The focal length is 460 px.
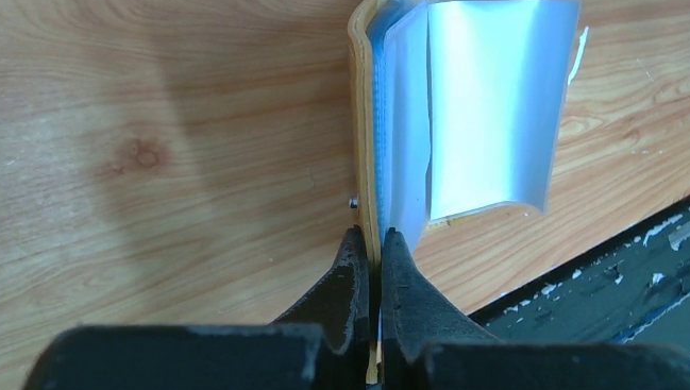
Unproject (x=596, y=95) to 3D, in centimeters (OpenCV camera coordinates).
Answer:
(13.7, -5.4, 23.8)

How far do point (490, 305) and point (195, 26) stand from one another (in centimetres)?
18.6

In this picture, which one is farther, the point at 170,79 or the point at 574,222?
the point at 574,222

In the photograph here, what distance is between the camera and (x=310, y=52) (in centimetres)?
17.0

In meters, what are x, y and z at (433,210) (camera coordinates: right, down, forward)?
(0.036, 0.006, 0.185)

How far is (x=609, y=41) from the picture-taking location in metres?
0.235

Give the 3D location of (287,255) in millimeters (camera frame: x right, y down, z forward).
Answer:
(-22, 23, 180)

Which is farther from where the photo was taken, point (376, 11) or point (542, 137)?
point (542, 137)

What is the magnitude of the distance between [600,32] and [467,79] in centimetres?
12.0

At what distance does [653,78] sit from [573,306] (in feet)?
0.473

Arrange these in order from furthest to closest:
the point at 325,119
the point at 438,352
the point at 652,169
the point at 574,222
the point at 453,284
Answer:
1. the point at 652,169
2. the point at 574,222
3. the point at 453,284
4. the point at 325,119
5. the point at 438,352

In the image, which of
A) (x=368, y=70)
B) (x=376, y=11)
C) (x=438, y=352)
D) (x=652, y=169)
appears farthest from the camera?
(x=652, y=169)

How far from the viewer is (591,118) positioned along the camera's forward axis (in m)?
0.240

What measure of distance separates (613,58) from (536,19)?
4.44 inches

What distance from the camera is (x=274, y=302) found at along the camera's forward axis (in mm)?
182

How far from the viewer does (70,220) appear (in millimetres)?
148

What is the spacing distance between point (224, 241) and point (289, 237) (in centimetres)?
2.4

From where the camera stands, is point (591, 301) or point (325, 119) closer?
point (325, 119)

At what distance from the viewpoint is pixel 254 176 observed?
0.169m

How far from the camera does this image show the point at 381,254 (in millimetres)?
117

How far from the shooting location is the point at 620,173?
258mm

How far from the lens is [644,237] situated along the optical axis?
0.923 feet

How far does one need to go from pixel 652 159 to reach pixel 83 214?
29.9 centimetres
